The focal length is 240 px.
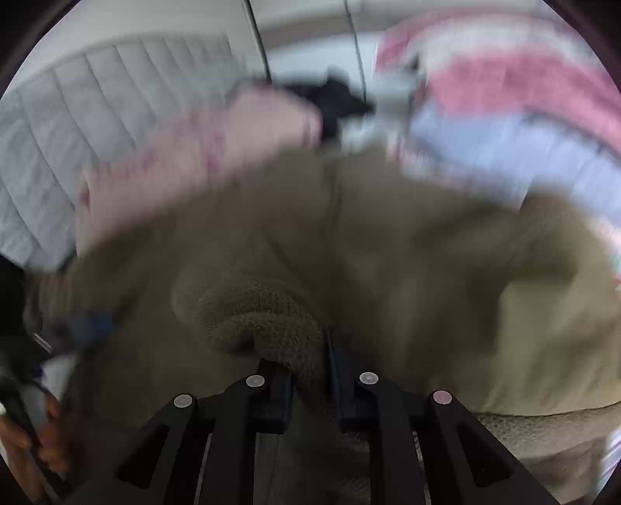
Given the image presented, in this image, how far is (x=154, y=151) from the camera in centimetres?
25.4

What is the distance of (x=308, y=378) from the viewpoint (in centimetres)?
8.9

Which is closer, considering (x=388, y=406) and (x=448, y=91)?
(x=388, y=406)

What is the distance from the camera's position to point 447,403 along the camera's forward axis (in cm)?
6.0

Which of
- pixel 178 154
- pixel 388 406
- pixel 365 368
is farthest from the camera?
pixel 178 154

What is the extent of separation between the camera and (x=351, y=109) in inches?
22.17

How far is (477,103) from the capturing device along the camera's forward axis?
0.191m

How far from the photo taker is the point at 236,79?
890 mm

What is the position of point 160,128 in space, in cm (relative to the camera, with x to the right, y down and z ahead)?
(-22.6, -21.0, 26.1)

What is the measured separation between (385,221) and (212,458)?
0.219 m

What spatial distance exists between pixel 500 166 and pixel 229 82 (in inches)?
46.45

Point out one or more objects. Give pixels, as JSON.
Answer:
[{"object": "sleeve cuff", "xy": [255, 318]}, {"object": "padded grey headboard", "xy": [78, 128]}]

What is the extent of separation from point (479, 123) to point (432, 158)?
3.73 inches

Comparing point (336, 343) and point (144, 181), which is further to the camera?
point (144, 181)

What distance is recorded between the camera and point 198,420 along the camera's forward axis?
61mm

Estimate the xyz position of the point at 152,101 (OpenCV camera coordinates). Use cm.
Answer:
(-51.9, -54.9, 50.5)

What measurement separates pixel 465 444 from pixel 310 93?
0.748 m

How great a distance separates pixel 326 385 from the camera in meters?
0.092
